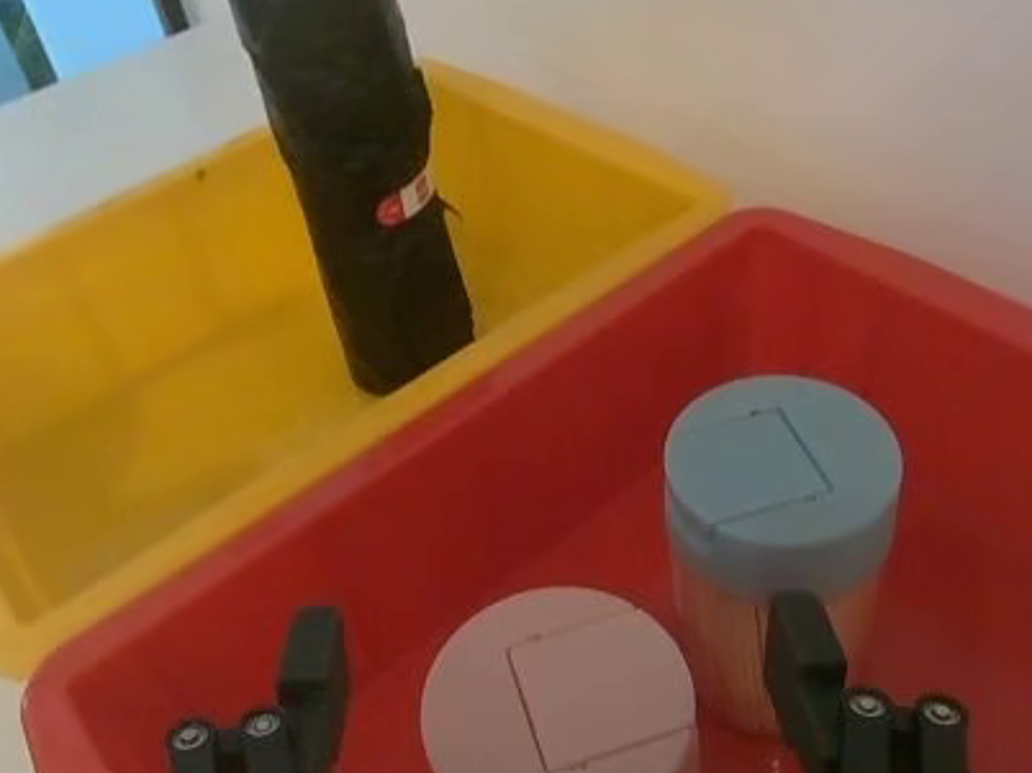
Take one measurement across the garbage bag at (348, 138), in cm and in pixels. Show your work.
Physical size ≈ 4.8 cm
Opposite edges: (282, 160), (433, 111)
Size in pixels = √((433 - 282)² + (160 - 111)²) = 159 px
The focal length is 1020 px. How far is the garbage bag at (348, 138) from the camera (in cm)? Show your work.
Depth = focal length · physical size / size in pixels = 1020 · 4.8 / 159 = 30.8 cm
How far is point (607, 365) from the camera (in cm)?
28.5
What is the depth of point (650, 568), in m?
0.297
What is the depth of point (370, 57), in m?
0.280
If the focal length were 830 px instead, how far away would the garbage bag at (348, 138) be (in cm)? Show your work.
Depth = focal length · physical size / size in pixels = 830 · 4.8 / 159 = 25.1 cm
